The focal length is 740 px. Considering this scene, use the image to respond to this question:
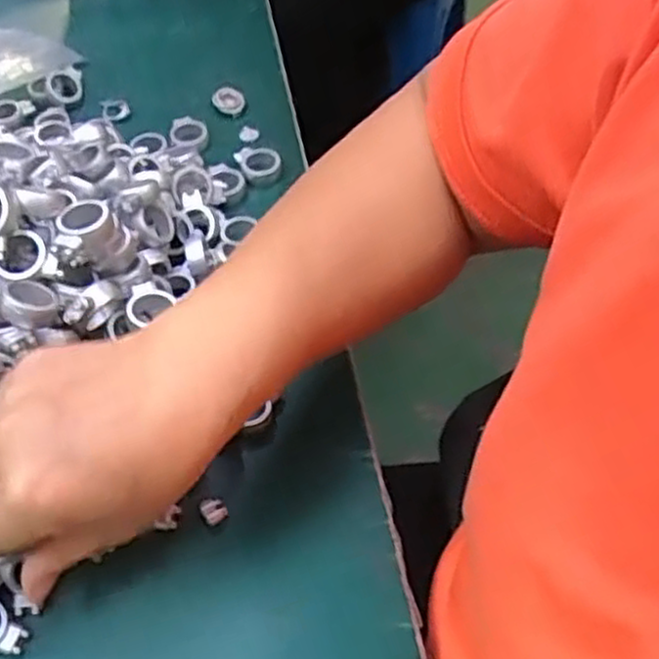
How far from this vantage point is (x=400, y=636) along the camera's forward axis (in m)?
0.317

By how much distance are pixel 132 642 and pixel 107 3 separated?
1.690 feet

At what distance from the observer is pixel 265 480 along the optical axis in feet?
1.193

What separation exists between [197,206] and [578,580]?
316mm

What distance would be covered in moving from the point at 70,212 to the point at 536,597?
0.826 feet

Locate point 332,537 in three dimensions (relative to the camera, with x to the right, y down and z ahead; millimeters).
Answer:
(0, 100, 346)

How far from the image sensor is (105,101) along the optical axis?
21.20 inches

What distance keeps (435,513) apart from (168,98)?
0.346 metres

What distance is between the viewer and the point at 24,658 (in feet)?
0.978

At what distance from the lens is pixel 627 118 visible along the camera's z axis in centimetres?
23.0

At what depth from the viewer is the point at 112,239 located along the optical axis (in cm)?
34.4

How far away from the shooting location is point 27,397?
0.260 metres

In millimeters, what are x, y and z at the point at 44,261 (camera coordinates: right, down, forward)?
(-132, -30, 331)

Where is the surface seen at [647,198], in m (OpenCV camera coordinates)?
(0.083, -0.032, 0.220)

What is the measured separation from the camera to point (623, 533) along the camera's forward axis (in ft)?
0.693

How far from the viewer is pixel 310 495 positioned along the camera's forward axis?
36.1cm

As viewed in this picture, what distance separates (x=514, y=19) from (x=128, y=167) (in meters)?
0.238
